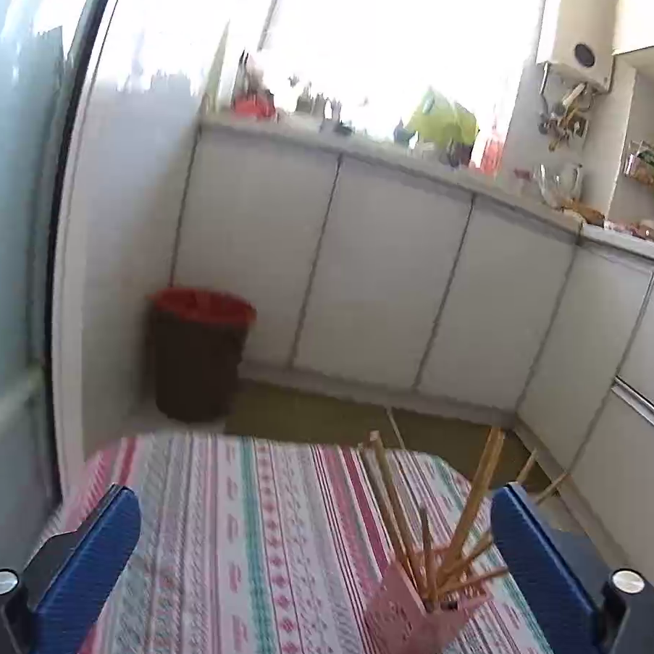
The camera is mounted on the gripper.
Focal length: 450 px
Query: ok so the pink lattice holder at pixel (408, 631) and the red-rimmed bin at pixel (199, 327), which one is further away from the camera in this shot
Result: red-rimmed bin
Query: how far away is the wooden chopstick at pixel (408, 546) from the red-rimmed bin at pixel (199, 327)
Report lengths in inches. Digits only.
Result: 29.9
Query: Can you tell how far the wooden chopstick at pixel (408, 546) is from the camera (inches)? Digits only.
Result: 14.4
